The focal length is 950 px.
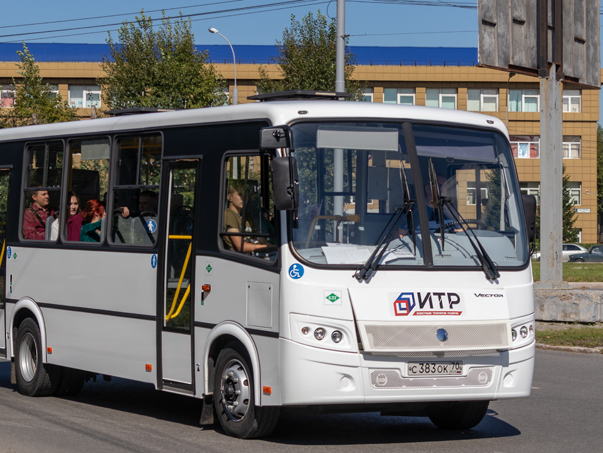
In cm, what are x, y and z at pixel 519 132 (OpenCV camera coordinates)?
(1668, -717, 7351)

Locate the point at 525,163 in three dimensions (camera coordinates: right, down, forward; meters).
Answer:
(17.18, -4.86, 73.58)

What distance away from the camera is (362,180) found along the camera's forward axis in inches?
300

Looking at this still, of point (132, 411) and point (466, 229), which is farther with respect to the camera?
point (132, 411)

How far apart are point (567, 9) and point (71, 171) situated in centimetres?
1198

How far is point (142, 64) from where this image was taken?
111 feet

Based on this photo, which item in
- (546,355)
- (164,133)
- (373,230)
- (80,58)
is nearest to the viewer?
(373,230)

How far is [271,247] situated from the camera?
741 centimetres

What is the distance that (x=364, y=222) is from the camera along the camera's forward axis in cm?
745

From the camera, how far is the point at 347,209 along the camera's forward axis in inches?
294

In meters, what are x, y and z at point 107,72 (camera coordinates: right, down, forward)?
(-7.27, -5.77, 35.58)

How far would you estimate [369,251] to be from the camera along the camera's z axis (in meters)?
7.36

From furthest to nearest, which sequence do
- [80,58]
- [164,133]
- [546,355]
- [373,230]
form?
[80,58] > [546,355] > [164,133] > [373,230]

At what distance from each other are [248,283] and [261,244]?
33cm

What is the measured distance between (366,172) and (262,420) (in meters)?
2.12

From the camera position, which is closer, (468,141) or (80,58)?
(468,141)

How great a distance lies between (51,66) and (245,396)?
67585 millimetres

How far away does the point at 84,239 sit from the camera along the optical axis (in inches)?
385

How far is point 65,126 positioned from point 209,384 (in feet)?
12.4

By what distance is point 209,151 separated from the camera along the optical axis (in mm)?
8256

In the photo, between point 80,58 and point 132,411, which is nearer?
point 132,411

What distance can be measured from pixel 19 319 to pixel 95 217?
1894 millimetres

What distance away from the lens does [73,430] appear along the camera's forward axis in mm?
8148
